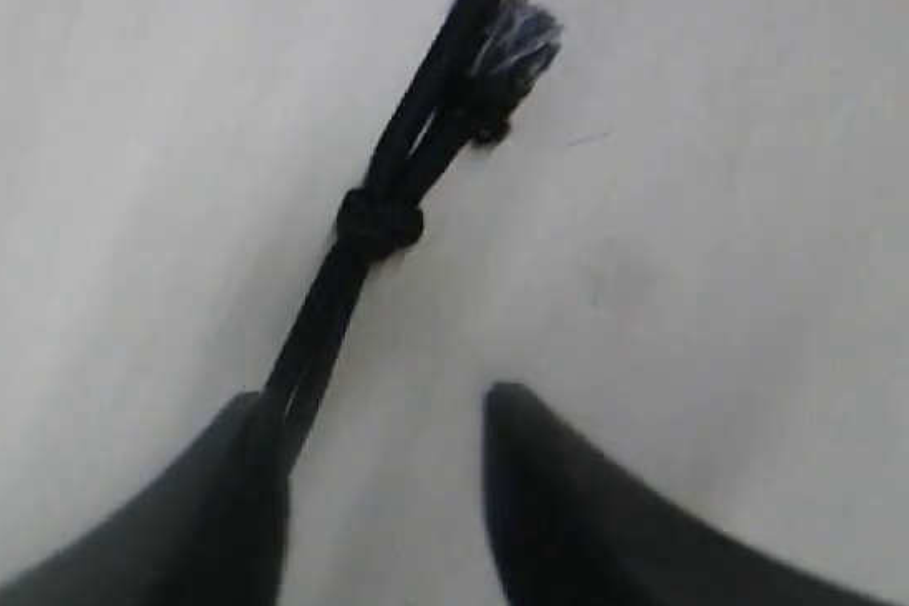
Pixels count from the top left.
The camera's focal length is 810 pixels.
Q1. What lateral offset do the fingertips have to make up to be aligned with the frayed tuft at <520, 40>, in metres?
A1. 0.032 metres right or so.

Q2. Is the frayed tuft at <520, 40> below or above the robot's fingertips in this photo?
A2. The frayed tuft at <520, 40> appears above the robot's fingertips in the photo.

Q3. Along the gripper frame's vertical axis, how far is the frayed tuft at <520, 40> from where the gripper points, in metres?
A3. The gripper should go 0.055 metres up.

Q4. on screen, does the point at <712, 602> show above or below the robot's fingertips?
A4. The point at <712, 602> appears below the robot's fingertips in the image.

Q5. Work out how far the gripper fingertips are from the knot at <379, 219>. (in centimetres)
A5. The knot at <379, 219> is 8.0 centimetres away.

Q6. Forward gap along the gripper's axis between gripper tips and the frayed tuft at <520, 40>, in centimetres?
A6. 9.6 centimetres or so.

